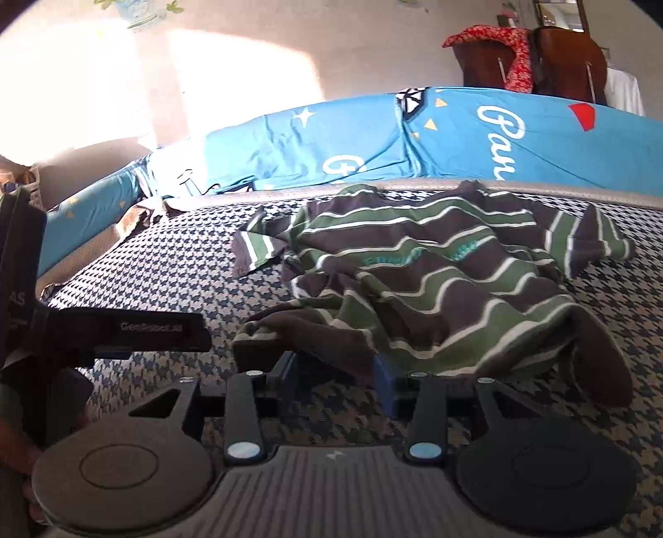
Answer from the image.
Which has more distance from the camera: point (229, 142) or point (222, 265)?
Point (229, 142).
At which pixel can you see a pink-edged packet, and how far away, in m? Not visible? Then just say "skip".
skip
